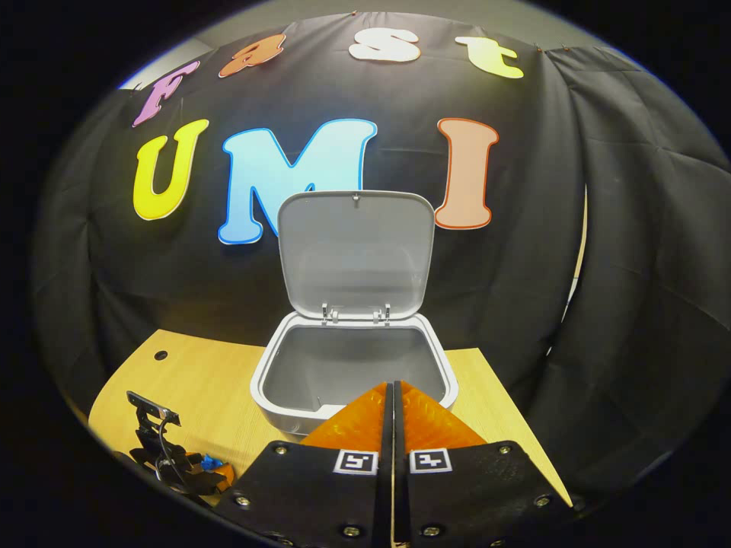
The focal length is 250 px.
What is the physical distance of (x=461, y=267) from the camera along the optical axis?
0.53m

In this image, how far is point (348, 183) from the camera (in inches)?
17.61

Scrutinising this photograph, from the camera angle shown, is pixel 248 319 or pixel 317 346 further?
pixel 248 319

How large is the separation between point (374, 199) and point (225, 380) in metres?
0.56

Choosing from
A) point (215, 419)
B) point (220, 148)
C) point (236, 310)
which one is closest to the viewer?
point (215, 419)

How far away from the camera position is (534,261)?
49.5 cm

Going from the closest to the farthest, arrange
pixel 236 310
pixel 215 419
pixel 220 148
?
pixel 215 419, pixel 220 148, pixel 236 310

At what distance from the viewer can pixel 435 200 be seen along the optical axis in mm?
470

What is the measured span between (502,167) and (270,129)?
524 mm

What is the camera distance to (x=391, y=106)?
0.40 m

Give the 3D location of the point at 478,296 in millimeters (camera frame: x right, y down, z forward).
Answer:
(279, 63, 556)

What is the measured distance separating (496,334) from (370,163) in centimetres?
57.8

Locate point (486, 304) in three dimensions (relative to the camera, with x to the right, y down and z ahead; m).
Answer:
(0.307, 0.086, 0.563)

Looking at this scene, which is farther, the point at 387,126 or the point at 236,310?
the point at 236,310

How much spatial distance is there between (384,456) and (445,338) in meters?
0.58

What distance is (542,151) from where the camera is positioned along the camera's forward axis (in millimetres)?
407

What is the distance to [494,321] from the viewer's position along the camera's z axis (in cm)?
57.3

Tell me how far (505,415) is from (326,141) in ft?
2.41

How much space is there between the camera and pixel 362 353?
0.35 m

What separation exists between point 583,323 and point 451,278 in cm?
35.0

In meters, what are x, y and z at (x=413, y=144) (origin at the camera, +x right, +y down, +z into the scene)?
(0.089, -0.302, 0.428)

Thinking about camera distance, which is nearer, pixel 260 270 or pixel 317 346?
pixel 317 346

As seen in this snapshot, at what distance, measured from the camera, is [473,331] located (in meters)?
0.59
